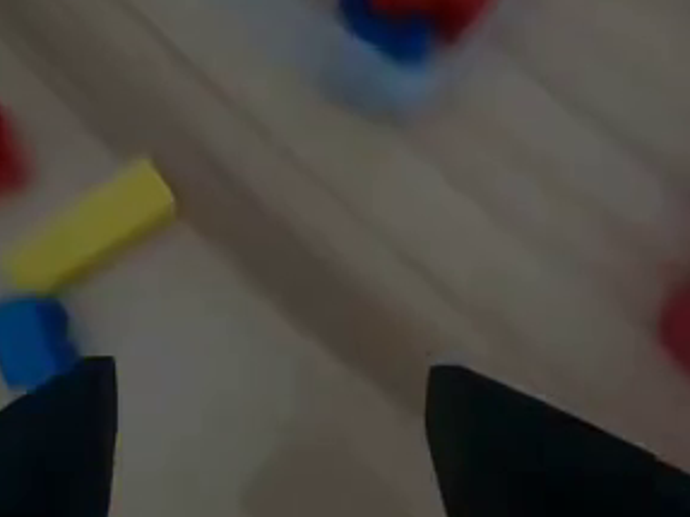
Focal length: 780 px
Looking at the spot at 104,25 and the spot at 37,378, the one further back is the spot at 104,25.
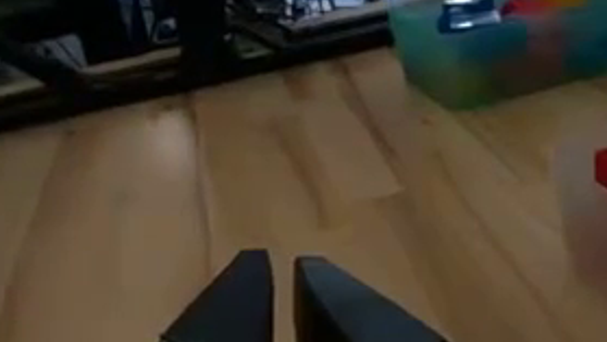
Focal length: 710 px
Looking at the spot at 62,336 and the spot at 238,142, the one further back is the spot at 238,142.
